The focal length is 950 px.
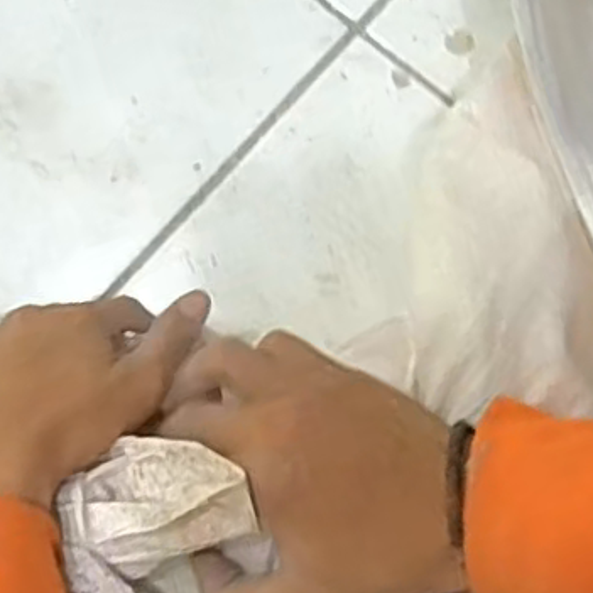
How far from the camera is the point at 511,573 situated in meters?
0.364

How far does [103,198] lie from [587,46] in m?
0.290

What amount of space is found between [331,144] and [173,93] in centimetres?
10.2

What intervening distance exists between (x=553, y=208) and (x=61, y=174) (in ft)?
0.964

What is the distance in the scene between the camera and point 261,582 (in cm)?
39.0

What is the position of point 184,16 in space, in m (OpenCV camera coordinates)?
(-0.070, -0.176, 0.580)

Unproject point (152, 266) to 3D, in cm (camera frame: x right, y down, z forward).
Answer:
(-8.3, -1.9, 55.3)

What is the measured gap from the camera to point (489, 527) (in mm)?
362

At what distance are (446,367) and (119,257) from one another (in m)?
0.219

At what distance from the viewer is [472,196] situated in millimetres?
432

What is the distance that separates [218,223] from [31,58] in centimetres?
15.9

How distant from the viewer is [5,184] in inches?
22.37

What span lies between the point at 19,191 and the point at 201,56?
0.137 meters

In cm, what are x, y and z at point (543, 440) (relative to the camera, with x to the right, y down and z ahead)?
(9.4, 5.3, 37.5)

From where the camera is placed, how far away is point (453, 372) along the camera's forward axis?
1.387 feet

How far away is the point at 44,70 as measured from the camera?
0.575m

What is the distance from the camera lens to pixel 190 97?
57.1 cm

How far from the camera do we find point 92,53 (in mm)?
576
